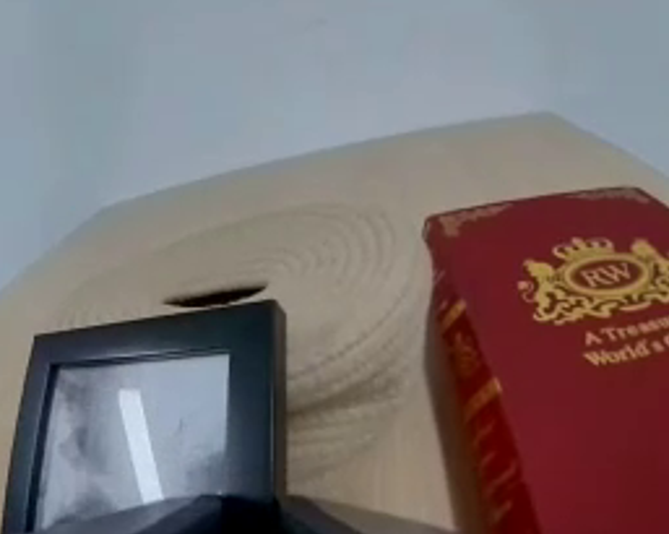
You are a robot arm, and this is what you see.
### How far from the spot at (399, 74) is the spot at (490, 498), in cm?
~70.9 cm

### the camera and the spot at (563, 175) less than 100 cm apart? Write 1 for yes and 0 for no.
1

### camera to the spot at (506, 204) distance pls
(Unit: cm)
~29.2 cm

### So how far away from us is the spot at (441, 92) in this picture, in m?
~0.703 m

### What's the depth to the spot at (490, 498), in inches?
~5.1 in

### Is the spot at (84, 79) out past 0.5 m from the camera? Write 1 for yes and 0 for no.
1

